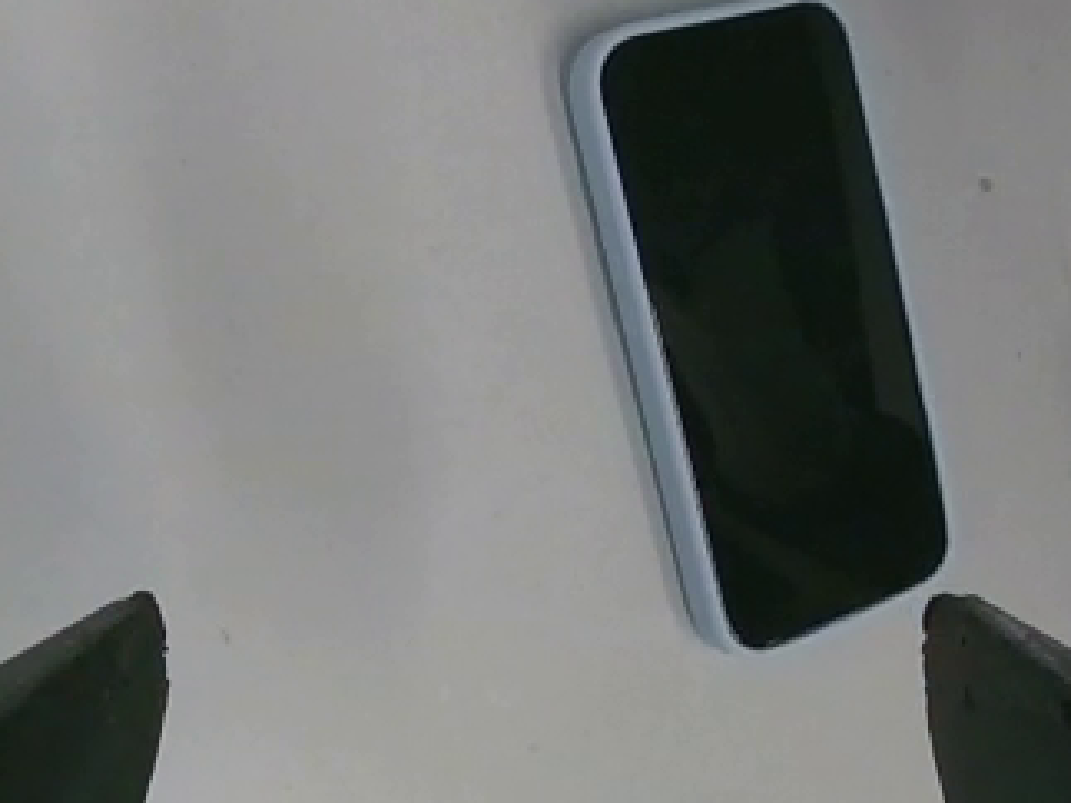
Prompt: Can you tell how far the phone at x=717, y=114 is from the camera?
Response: 12 in

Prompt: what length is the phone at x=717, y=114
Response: 6 in

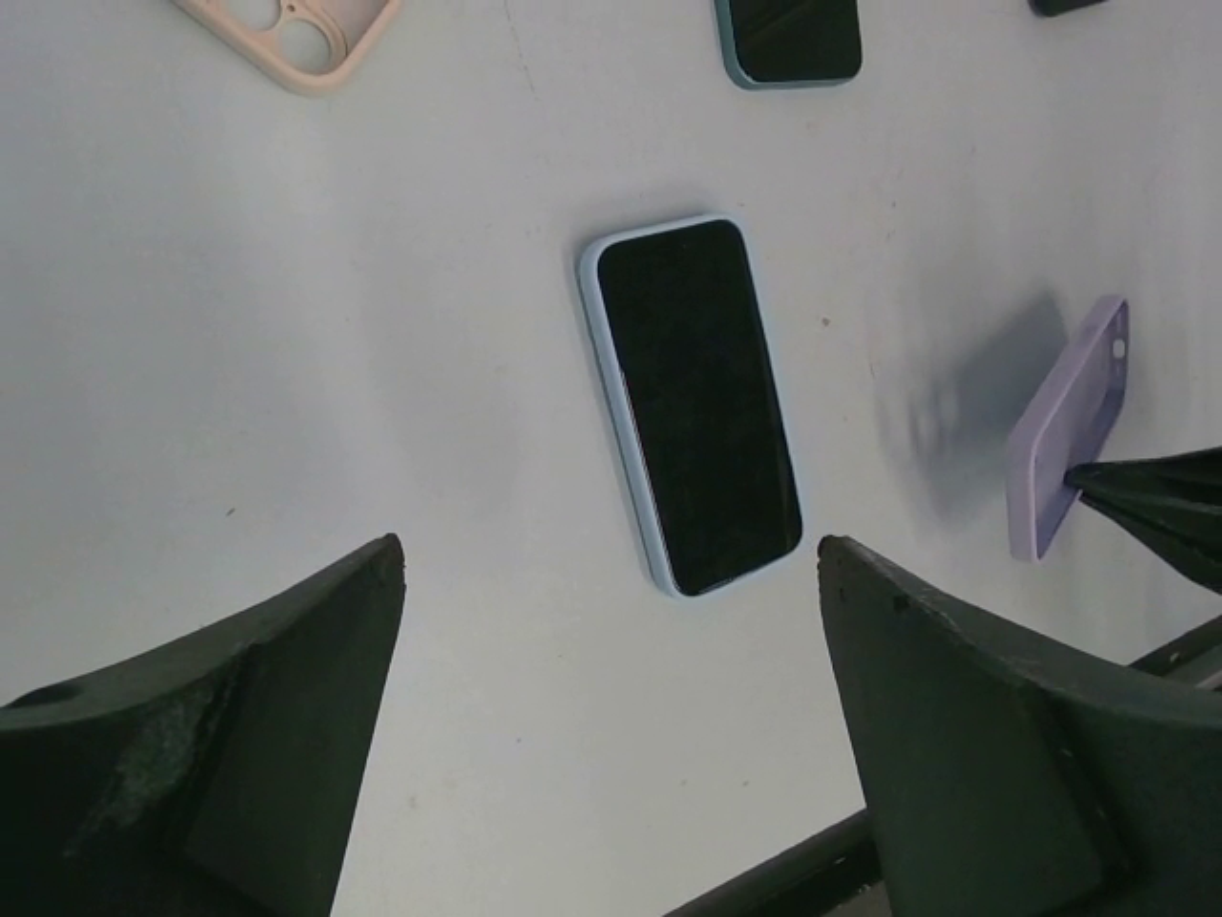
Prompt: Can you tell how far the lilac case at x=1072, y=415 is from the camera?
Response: 14 in

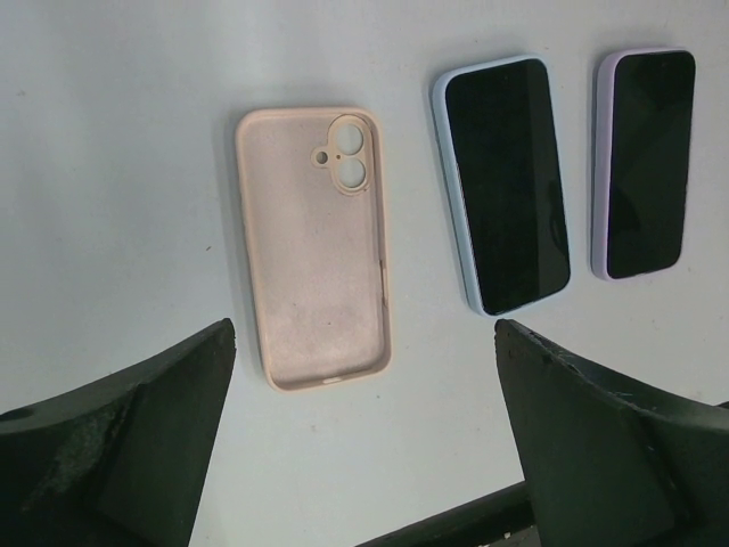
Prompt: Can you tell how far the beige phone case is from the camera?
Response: 10 in

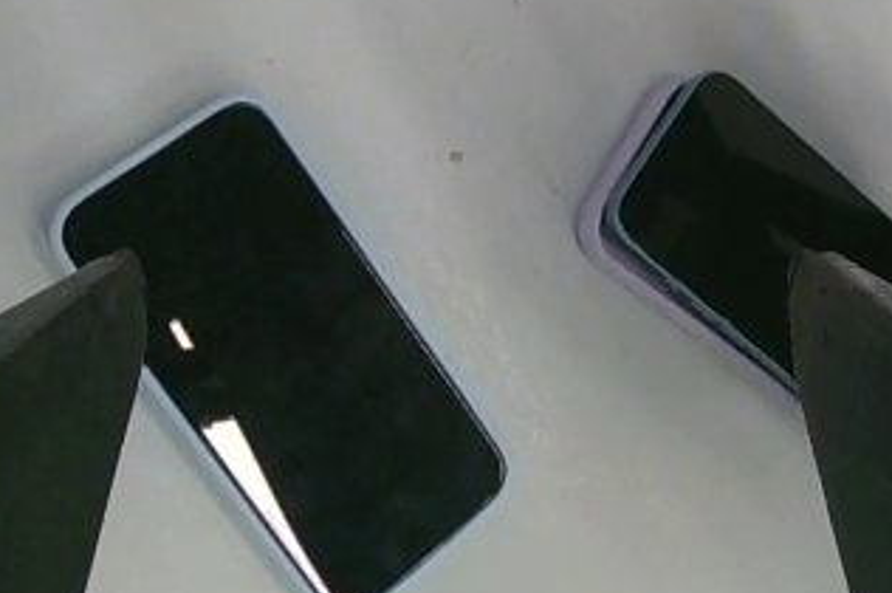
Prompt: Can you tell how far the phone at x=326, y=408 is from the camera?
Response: 13 in

